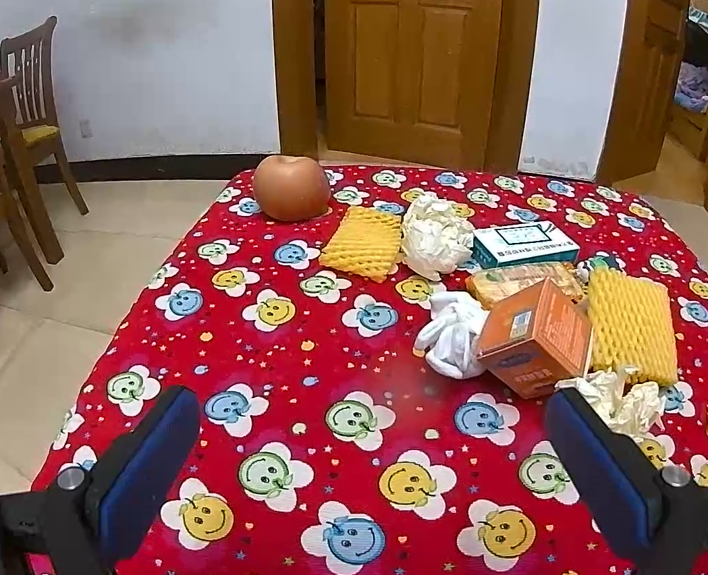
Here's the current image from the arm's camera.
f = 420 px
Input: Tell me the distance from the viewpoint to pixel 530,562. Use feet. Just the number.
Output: 0.5
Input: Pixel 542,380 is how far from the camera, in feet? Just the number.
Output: 0.7
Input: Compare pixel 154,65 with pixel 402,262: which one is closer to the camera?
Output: pixel 402,262
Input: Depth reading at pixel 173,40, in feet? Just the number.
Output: 4.6
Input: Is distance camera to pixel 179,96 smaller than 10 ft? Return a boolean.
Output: True
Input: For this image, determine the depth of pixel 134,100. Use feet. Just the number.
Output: 5.2
